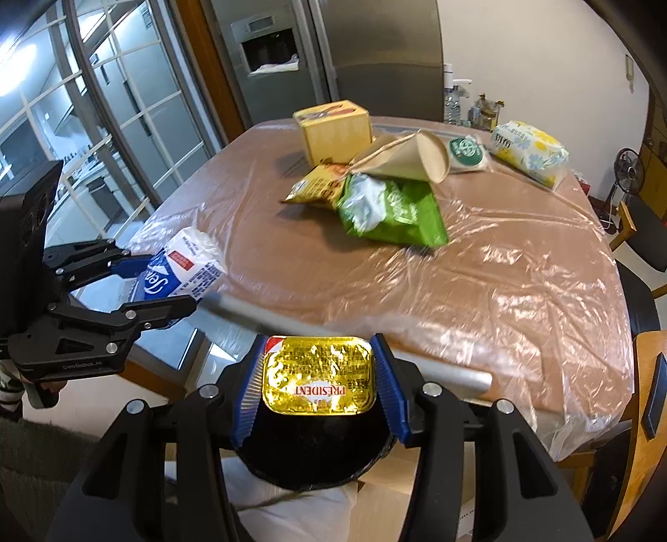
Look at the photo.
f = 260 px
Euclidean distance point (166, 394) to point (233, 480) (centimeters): 83.6
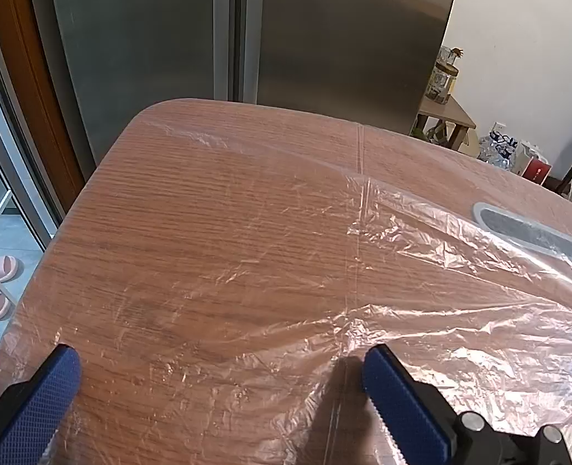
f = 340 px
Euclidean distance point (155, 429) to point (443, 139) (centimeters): 168.2
